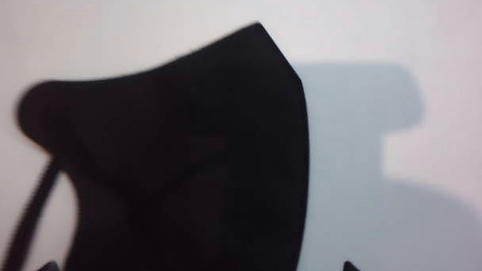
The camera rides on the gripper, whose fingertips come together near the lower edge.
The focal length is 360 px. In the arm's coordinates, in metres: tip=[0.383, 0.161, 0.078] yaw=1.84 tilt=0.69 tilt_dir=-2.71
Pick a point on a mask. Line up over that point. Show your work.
Mask: pixel (197, 194)
Going straight down, the gripper lands at: (223, 243)
Error right in the image ≈ -0.010 m
Error up in the image ≈ 0.017 m
Image right, in the arm's axes = (cos(yaw), sin(yaw)) = (cos(1.84), sin(1.84)) = (-0.266, 0.964)
Image up, in the arm's axes = (-sin(yaw), cos(yaw)) = (-0.964, -0.266)
Move = error right × image right + error up × image up = -0.010 × (-0.266, 0.964) + 0.017 × (-0.964, -0.266) = (-0.014, -0.014) m
Goal = tip + move = (0.383, 0.161) + (-0.014, -0.014) = (0.369, 0.147) m
Length of the move = √((-0.014)² + (-0.014)²) = 0.01980 m
Lined up already (within 0.02 m)? 0.01980 < 0.02, so yes
